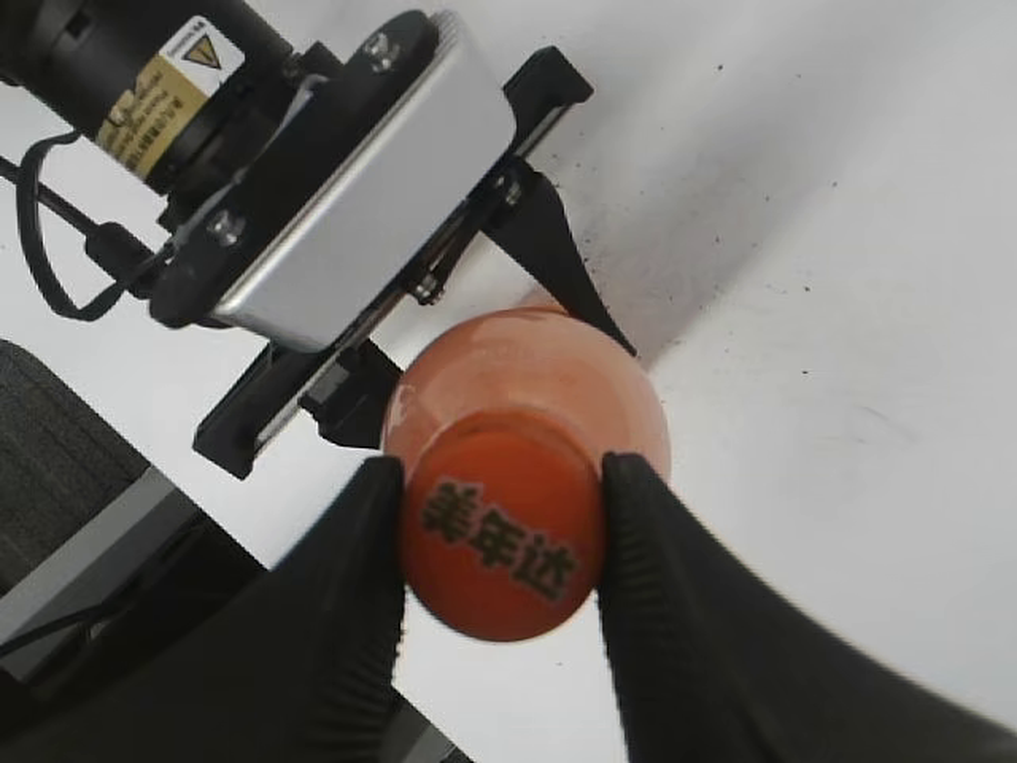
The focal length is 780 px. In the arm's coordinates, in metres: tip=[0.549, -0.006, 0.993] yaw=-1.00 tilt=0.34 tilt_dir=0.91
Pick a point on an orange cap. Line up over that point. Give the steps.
Orange cap: pixel (502, 509)
Going straight down, the gripper lands at: (504, 517)
Offset right in the picture ≈ 0.001 m
Offset up in the picture ≈ 0.008 m
Picture right, in the arm's axes = (cos(yaw), sin(yaw)) = (cos(-1.00), sin(-1.00)) = (0.540, -0.841)
Picture up, in the arm's axes = (-sin(yaw), cos(yaw)) = (0.841, 0.540)
Move = offset right × picture right + offset up × picture up = 0.001 × (0.540, -0.841) + 0.008 × (0.841, 0.540) = (0.007, 0.003) m
New position = tip + move = (0.549, -0.006) + (0.007, 0.003) = (0.556, -0.003) m
Distance to move = √(0.007² + 0.003²) = 0.008 m
Lined up before moving (within 0.02 m)? 0.008 < 0.02, so yes
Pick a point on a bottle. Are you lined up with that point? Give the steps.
Bottle: pixel (502, 422)
Going straight down, the gripper lands at: (504, 517)
Offset right in the picture ≈ 0.001 m
Offset up in the picture ≈ 0.017 m
Picture right, in the arm's axes = (cos(yaw), sin(yaw)) = (cos(-1.00), sin(-1.00)) = (0.540, -0.841)
Picture up, in the arm's axes = (-sin(yaw), cos(yaw)) = (0.841, 0.540)
Move = offset right × picture right + offset up × picture up = 0.001 × (0.540, -0.841) + 0.017 × (0.841, 0.540) = (0.015, 0.008) m
New position = tip + move = (0.549, -0.006) + (0.015, 0.008) = (0.564, 0.002) m
Distance to move = √(0.015² + 0.008²) = 0.017 m
Lined up (within 0.02 m)? 0.017 < 0.02, so yes
